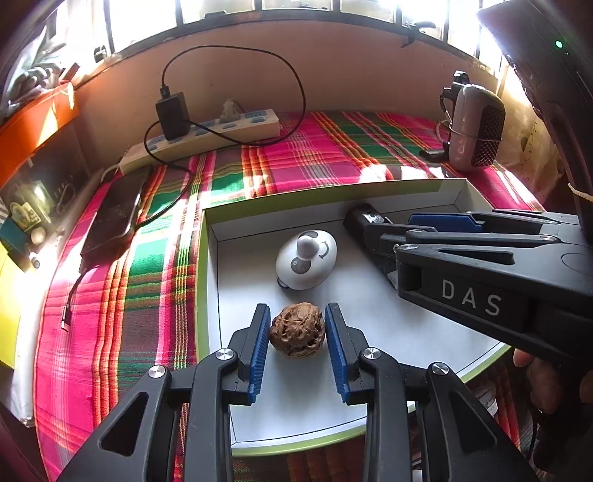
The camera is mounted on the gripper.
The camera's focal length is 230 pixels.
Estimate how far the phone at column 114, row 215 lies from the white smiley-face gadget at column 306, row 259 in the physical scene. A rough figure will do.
Around 216 millimeters
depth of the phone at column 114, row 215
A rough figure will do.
Around 189 millimeters
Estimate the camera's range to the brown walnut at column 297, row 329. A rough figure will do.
Around 102 millimeters
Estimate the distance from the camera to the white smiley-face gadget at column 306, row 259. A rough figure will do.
Around 136 millimeters
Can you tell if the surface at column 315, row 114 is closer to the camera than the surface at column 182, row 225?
No
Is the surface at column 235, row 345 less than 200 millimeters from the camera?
Yes
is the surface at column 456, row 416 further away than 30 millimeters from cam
Yes
